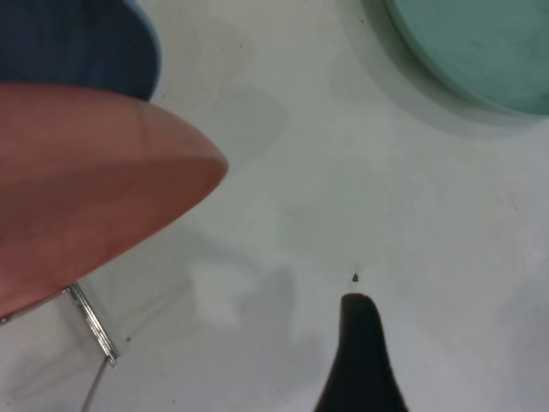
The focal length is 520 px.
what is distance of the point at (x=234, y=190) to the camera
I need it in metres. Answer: 0.285 metres
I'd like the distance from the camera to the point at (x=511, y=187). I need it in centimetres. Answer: 35.0 centimetres
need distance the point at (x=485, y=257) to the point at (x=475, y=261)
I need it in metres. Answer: 0.008 metres
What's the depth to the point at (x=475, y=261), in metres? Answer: 0.333 metres
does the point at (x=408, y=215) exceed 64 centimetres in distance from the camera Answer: no
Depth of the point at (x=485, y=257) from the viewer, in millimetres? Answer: 336 millimetres
